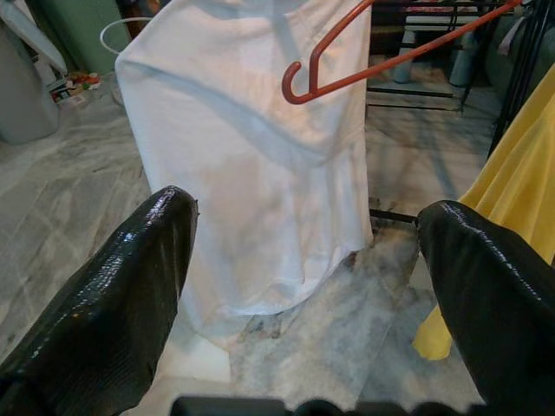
Query: how far away is the white garment at x=251, y=156 from the camera in this shot
(in cm) Just the number.
Result: 50.9
Query: how far away is the surface at x=270, y=177 from the camera in this shot
(in cm) Just the number.
Result: 54.8
Query: how far away is the surface at x=360, y=180 from the camera in this shot
(in cm) Just the number.
Result: 70.5
